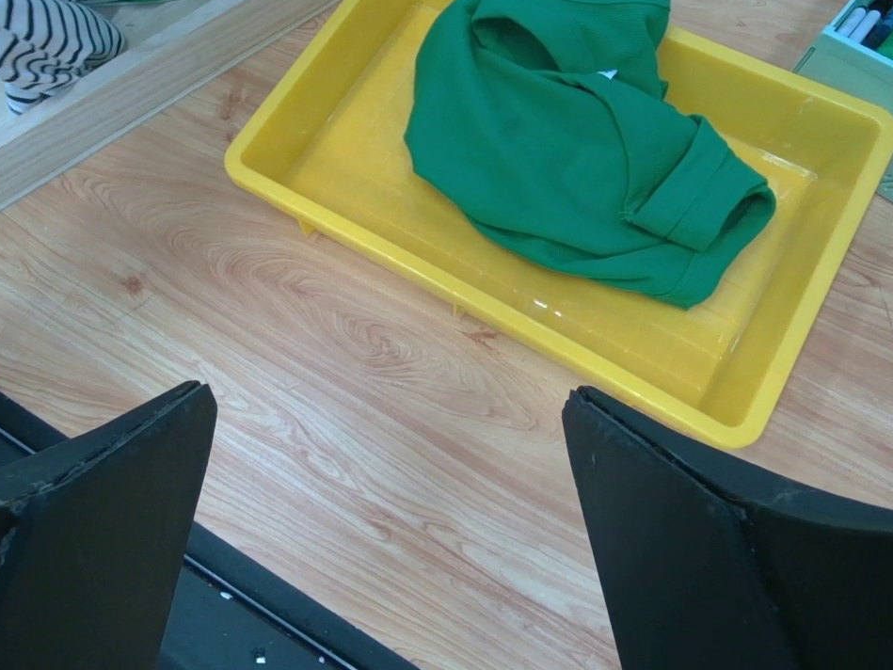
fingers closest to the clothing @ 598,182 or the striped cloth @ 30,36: the clothing
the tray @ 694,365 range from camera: 40.2 cm
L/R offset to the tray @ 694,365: right 20.4 cm
